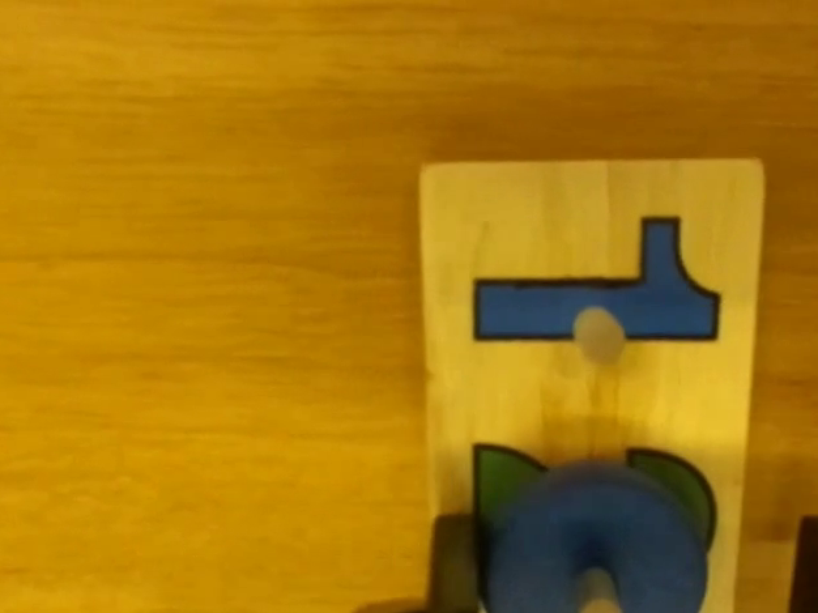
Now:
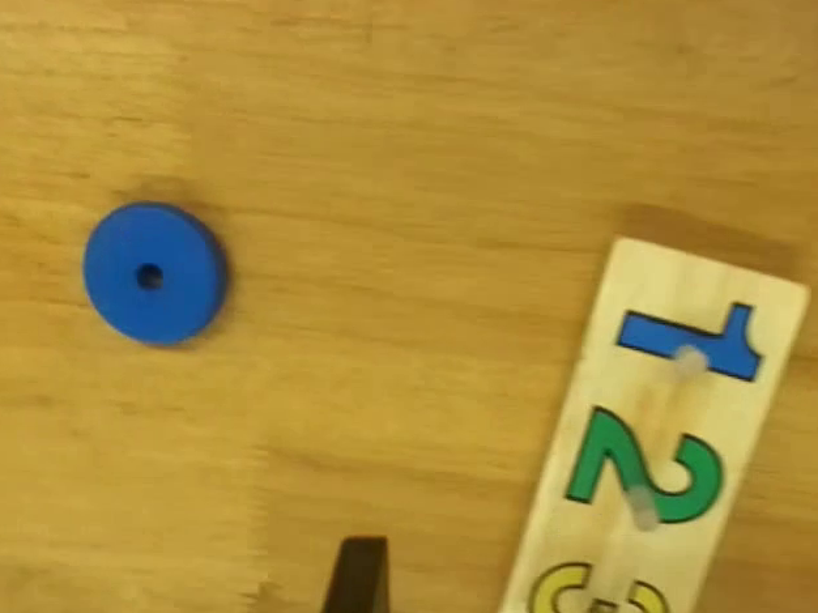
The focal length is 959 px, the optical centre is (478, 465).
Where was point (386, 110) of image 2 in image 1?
[277, 66]
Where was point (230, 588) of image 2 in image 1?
out of view
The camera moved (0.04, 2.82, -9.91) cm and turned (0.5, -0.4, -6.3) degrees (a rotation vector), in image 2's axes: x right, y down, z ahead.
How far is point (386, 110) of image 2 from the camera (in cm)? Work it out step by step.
Match in image 1: (277, 66)
Lens distortion: small
Without the rotation = (277, 66) rotated by (-0.5, 0.4, 6.3) degrees = (329, 57)
Parallax in x = 329 - 386 = -57 px
Pixels from centre = 329 - 478 = -149 px
Depth = (focal length * move right - pixels from centre * move ahead) / parallax = (959 * 0.04 - (-149) * (-9.91)) / (-57) = (38.36 - 1476.59) / (-57) = -1438.23 / (-57) = 25.2 cm
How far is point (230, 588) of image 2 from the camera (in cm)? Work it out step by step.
Match in image 1: out of view, so can't triangulate
Depth: about 29.8 cm
